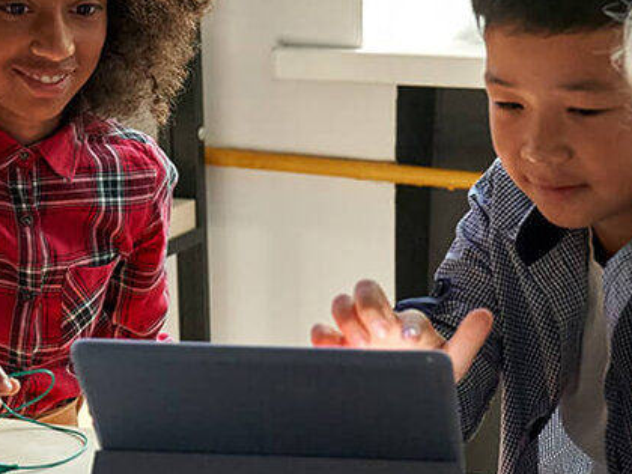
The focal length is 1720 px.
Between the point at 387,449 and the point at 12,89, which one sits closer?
the point at 387,449

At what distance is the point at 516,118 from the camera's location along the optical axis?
1.40 m

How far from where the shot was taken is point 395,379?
1.04 m

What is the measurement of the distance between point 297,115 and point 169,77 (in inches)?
19.8

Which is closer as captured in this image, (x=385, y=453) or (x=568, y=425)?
(x=385, y=453)

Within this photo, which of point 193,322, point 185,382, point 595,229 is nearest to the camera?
point 185,382

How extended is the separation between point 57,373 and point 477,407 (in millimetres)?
492

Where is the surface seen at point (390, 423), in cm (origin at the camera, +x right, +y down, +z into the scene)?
(5, 12, 108)

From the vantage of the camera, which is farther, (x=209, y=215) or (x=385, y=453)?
(x=209, y=215)

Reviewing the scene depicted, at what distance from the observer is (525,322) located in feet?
4.89

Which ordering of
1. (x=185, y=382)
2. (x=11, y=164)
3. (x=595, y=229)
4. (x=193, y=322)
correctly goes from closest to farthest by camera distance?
(x=185, y=382) → (x=595, y=229) → (x=11, y=164) → (x=193, y=322)

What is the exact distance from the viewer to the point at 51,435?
1267 millimetres

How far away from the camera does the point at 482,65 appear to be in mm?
2247

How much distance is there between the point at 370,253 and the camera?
2.44 metres

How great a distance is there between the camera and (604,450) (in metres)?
1.46

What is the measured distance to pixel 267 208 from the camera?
2.50m

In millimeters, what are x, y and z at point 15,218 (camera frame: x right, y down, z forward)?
(-311, -19, 1766)

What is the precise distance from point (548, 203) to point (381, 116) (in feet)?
3.18

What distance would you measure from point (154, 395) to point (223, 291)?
58.2 inches

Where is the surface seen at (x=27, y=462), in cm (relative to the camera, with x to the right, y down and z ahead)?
(-20, 16, 121)

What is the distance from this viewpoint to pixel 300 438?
109cm

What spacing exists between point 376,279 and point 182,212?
288 mm

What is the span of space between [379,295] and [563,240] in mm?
288
